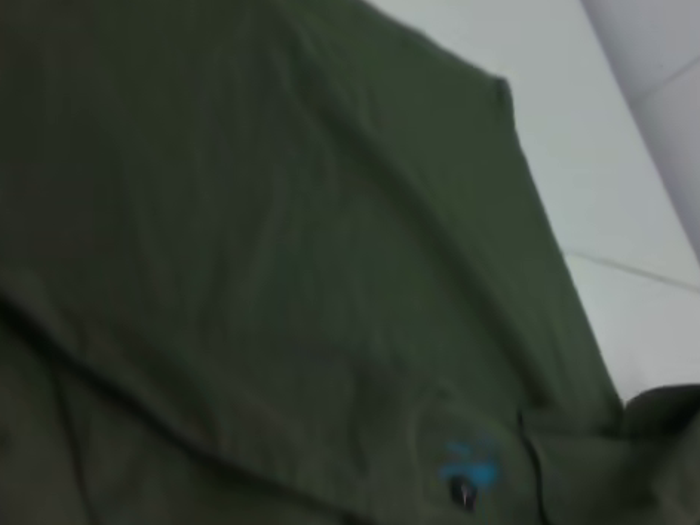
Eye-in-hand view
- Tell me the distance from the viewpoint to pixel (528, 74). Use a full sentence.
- Measured from the camera, pixel (528, 74) is 79.1 cm away.
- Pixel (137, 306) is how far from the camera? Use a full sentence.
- The z-distance from the camera to pixel (137, 306) is 34.5 cm.
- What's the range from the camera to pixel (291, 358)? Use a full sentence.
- Along the camera's viewing axis, pixel (291, 358) is 39.7 cm out.
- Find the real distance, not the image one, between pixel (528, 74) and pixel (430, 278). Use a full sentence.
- Between pixel (528, 74) and pixel (430, 278), the distance is 35.3 cm.
